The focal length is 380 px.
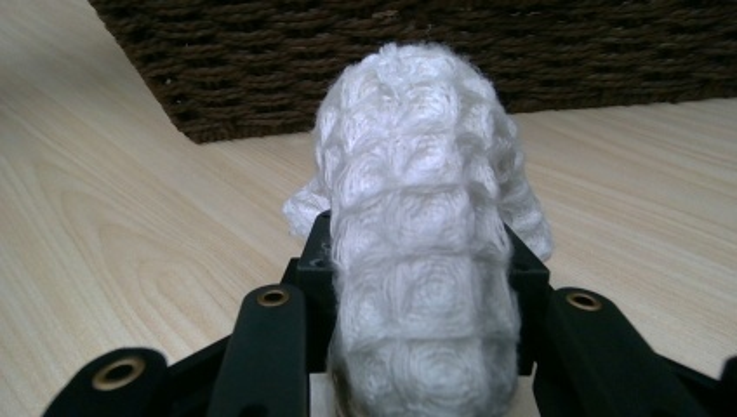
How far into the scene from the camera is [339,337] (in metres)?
0.069

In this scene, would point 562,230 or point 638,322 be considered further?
point 562,230

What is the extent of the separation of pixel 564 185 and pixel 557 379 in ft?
0.448

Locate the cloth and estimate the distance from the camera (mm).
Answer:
[418, 174], 69 mm

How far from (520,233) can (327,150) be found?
0.052m

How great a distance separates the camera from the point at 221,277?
0.166 meters

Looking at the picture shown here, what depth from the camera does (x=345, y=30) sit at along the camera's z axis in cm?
17.0

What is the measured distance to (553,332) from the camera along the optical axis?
0.063 m

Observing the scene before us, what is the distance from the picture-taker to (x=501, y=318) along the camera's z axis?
0.209 ft

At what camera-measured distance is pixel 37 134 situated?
0.813 feet

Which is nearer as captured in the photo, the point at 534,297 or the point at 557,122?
the point at 534,297

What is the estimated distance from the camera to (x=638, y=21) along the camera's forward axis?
16.8cm

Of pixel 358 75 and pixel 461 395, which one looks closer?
pixel 461 395

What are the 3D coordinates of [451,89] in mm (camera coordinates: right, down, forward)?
(16, -23, 73)

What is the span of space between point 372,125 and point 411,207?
0.021 metres

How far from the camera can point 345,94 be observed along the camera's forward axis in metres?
0.082

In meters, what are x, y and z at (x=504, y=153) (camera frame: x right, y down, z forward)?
(0.029, -0.012, 0.081)

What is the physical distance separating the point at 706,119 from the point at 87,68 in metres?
0.417
